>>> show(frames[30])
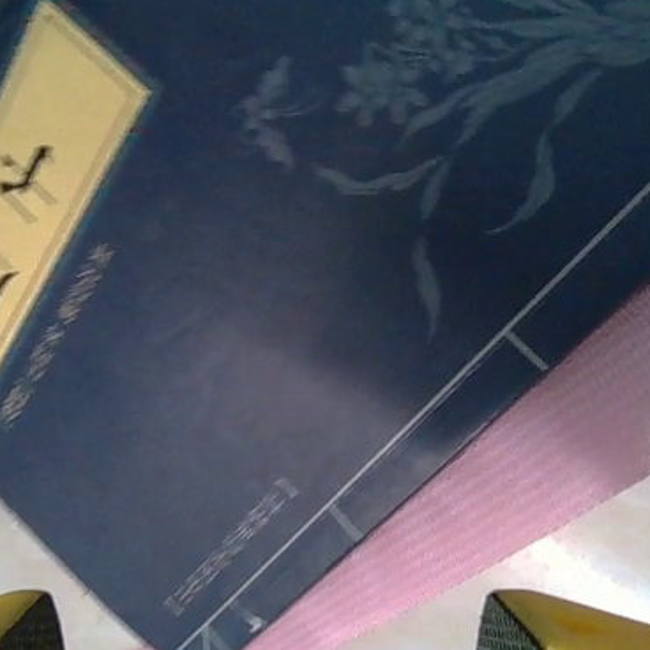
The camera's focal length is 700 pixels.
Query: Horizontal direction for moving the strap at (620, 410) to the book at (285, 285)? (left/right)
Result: Left.
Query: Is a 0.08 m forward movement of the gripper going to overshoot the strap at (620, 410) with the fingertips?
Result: Yes.
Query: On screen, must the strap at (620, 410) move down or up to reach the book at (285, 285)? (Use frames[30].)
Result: Up.
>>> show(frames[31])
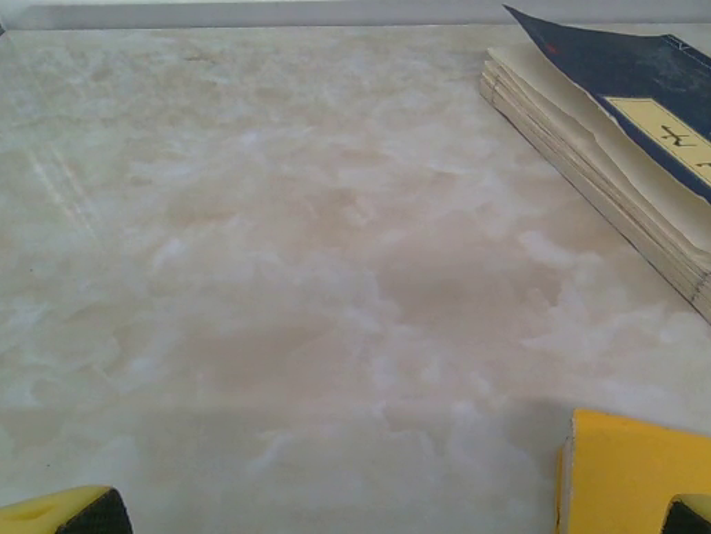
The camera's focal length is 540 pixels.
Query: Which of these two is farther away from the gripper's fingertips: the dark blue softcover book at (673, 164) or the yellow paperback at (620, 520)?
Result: The dark blue softcover book.
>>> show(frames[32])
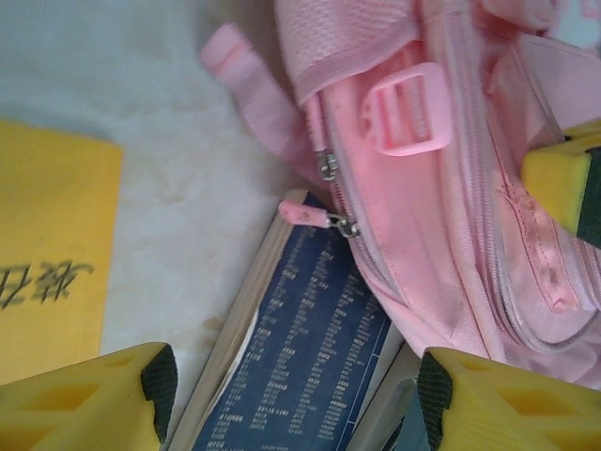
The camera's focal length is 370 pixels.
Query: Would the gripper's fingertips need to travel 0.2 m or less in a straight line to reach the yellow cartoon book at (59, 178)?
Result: Yes.
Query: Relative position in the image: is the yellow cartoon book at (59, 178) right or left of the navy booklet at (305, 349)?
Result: Left.
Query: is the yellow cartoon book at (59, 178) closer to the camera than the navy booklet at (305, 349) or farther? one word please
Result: Closer.
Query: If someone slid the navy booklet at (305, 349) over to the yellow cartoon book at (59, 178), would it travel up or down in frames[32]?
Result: Up.
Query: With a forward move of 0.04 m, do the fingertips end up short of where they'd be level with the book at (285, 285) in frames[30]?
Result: Yes.
